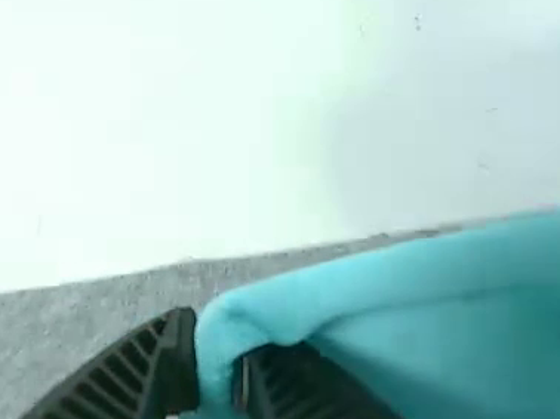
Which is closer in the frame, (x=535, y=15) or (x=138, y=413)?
(x=138, y=413)

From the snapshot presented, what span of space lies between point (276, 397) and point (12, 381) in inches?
11.04

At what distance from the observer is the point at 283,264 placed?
1.192 ft

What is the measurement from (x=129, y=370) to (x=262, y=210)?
0.247 m

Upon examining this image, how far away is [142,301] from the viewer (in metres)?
0.361

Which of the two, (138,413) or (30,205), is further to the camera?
(30,205)

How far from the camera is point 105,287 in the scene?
37.2 cm

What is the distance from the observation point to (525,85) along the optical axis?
30.3 cm

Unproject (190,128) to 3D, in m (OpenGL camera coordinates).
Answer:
(-0.042, 0.038, -0.312)

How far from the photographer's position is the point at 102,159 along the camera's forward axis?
1.070ft

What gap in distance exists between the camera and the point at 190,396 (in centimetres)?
12.0

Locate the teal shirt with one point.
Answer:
[486, 333]

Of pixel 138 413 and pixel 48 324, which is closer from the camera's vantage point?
pixel 138 413

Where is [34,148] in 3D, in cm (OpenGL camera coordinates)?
(-11.9, 3.0, -32.1)

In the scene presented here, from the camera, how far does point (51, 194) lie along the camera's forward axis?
34.2 cm

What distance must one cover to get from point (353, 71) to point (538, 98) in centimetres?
8.7

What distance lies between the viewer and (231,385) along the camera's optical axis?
0.124 meters

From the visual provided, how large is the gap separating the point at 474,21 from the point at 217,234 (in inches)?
6.70
